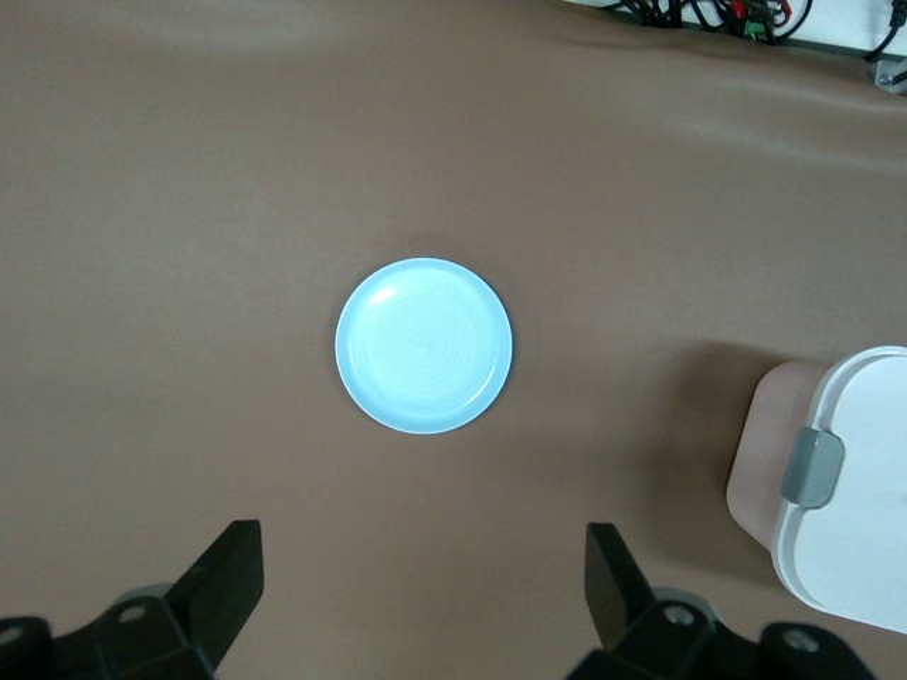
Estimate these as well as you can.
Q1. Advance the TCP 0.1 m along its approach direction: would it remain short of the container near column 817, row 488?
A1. yes

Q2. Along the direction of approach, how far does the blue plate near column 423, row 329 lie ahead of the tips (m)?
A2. 0.430 m

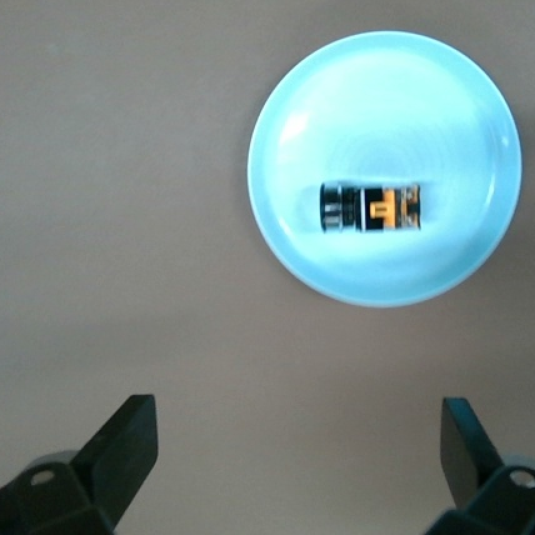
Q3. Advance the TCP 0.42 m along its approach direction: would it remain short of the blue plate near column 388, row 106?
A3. no

